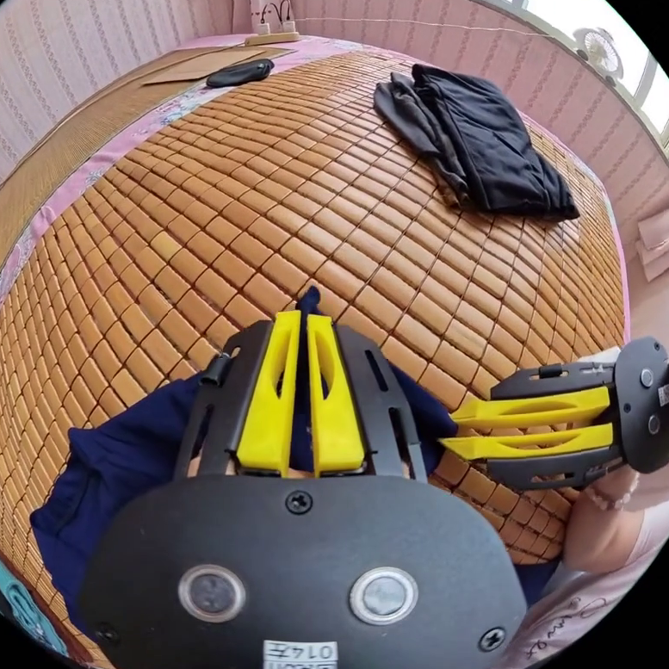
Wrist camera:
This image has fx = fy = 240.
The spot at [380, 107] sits 336 millimeters from the camera.
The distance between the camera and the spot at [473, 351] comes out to 243 millimeters.
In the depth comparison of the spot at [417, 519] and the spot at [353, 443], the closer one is the spot at [417, 519].
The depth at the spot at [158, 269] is 235 millimeters.
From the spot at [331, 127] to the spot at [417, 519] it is 491 millimeters.
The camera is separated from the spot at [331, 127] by 327 millimeters.
